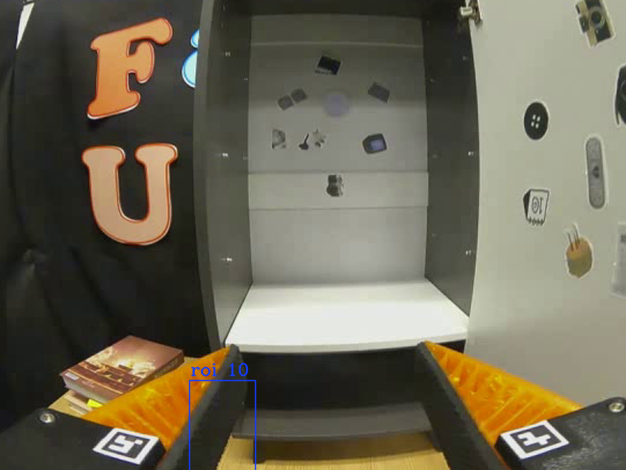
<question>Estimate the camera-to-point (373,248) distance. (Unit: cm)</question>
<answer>72.2</answer>
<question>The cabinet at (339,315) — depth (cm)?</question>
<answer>55.0</answer>
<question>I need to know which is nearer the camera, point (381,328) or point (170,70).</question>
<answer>point (381,328)</answer>
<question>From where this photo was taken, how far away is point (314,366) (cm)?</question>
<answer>68.7</answer>
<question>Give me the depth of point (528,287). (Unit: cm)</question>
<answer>32.1</answer>
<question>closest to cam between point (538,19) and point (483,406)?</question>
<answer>point (483,406)</answer>
